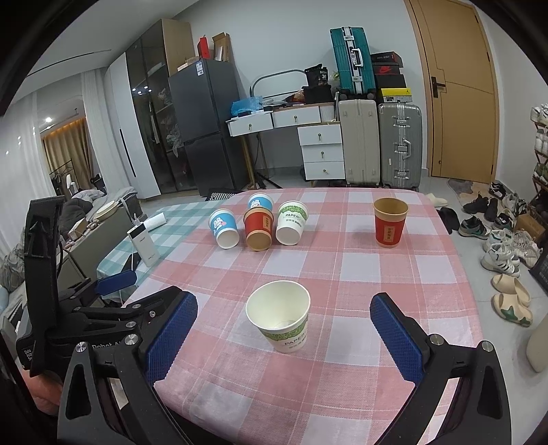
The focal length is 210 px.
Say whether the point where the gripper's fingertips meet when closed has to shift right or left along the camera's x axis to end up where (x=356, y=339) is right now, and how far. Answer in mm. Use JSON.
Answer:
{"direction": "right", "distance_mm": 102}

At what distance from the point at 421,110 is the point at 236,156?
199.3 centimetres

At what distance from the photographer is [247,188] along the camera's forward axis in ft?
7.065

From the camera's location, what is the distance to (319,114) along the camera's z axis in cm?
146.5

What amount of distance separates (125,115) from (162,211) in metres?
2.299

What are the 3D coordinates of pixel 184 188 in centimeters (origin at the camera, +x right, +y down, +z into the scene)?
(-126.1, -62.7, 244.0)

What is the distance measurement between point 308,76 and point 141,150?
7.626 feet

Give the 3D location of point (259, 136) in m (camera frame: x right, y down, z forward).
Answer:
(-0.262, -1.122, 2.146)

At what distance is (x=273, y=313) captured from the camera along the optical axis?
272 millimetres

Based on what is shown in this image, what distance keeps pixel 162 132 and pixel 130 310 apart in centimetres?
273.0

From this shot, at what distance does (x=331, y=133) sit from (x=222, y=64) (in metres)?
1.405

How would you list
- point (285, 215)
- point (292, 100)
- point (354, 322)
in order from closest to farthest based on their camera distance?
1. point (354, 322)
2. point (285, 215)
3. point (292, 100)

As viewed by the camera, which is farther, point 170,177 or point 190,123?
point 170,177

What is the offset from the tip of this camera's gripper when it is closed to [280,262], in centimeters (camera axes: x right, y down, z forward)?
(-0.6, 1.4, 29.5)

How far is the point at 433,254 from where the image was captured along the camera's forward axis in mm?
351

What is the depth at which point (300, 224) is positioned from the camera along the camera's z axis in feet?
1.487

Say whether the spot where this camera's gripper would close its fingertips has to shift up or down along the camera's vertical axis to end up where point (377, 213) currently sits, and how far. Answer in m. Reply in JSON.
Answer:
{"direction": "up", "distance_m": 0.082}

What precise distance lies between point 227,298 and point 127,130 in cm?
314.7

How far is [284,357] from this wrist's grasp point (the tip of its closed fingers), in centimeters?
17.9

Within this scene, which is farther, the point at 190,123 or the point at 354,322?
the point at 190,123

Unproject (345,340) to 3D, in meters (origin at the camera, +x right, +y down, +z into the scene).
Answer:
(0.087, 0.144, 0.258)

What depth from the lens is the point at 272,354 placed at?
0.260 m

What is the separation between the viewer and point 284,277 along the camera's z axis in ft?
1.270

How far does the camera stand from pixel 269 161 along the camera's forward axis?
231.3 centimetres

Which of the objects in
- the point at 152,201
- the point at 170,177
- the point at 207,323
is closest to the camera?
the point at 207,323

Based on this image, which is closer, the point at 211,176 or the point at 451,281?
the point at 451,281

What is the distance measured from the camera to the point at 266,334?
225mm
